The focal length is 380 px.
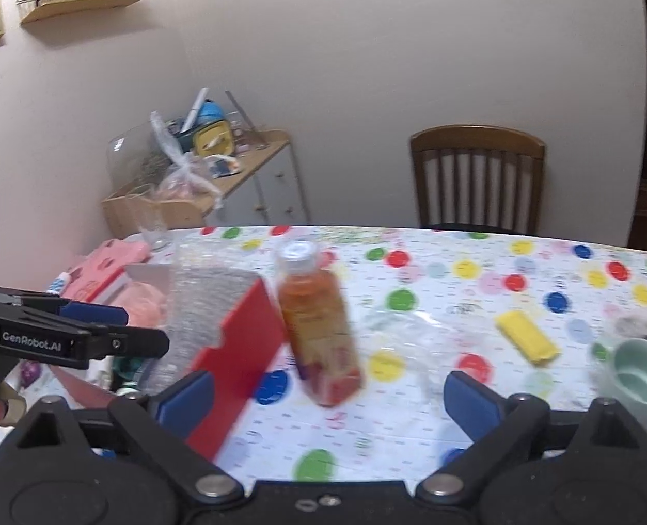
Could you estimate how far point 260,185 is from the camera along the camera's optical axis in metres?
1.16

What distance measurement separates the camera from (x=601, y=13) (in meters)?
0.76

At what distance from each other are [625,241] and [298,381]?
1388 mm

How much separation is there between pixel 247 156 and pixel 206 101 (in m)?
0.29

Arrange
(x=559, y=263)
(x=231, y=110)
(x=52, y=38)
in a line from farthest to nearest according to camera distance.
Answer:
(x=231, y=110), (x=52, y=38), (x=559, y=263)

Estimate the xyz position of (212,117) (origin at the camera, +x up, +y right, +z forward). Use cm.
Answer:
(51.9, -39.2, 126.4)

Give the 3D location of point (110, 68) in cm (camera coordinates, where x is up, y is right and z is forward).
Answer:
(60.1, -64.7, 93.5)

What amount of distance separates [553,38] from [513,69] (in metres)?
0.18

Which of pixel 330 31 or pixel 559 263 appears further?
pixel 330 31

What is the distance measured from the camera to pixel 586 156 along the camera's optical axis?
1.05m

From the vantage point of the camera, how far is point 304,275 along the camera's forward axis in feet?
1.10

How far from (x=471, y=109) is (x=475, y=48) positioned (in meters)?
0.21

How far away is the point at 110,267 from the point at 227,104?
830 mm

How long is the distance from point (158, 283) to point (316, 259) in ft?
1.07

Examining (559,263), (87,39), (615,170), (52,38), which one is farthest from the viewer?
(615,170)

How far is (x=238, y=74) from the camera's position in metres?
1.26

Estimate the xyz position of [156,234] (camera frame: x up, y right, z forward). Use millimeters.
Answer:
(67, -383, 828)

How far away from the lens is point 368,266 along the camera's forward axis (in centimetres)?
62.3

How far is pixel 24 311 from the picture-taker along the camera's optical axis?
0.539 feet

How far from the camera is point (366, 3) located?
101.4 cm

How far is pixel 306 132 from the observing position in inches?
52.46

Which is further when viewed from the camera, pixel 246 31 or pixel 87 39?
pixel 246 31

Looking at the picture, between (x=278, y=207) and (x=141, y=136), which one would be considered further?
(x=278, y=207)
